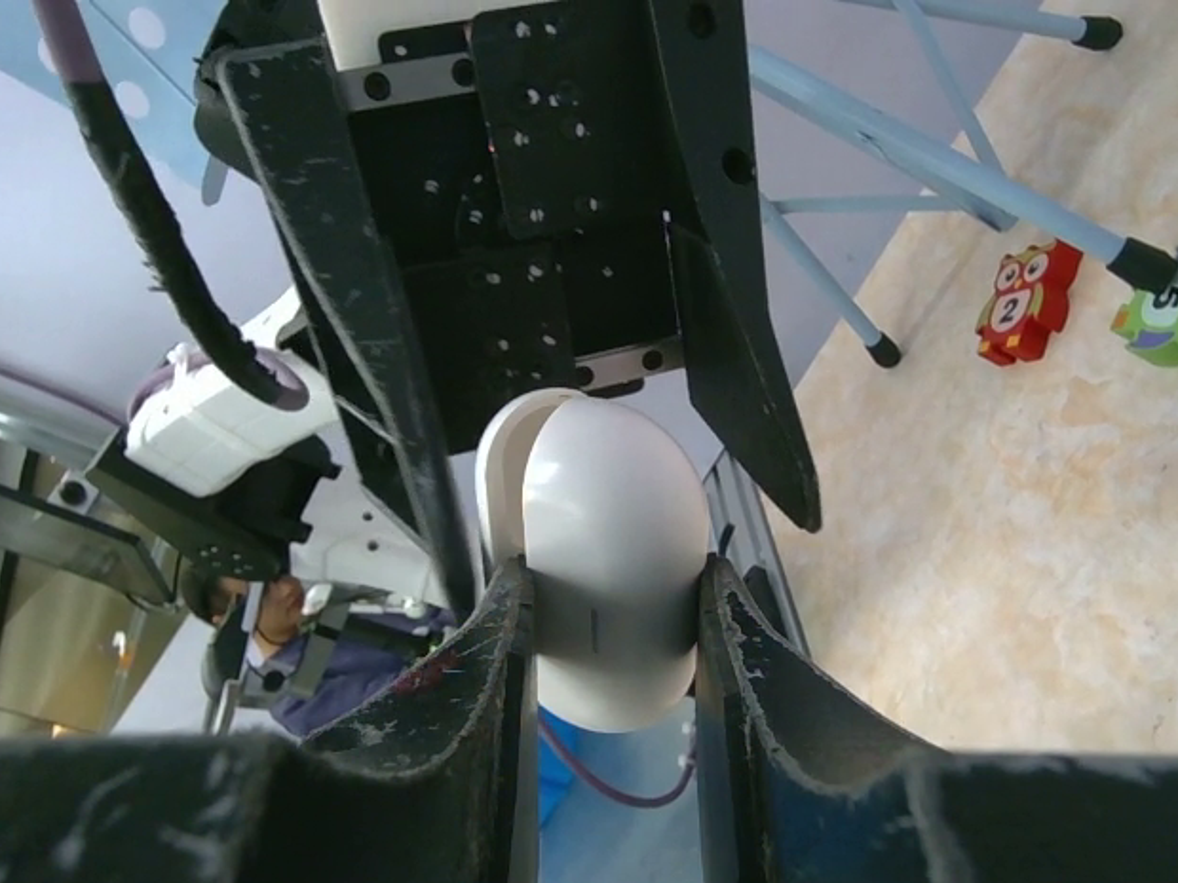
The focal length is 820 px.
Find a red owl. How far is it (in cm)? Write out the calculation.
Pixel: (1028, 304)
Opposite edges: (994, 289), (1067, 317)
Apparent size = √((1067 − 994)² + (317 − 289)²) = 78 px
Real size ≈ 4.8 cm
Depth = focal length × real size / apparent size = 820 × 4.8 / 78 = 50.5 cm
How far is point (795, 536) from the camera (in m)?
0.660
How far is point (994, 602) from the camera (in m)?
0.428
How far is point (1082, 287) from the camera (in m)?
0.461
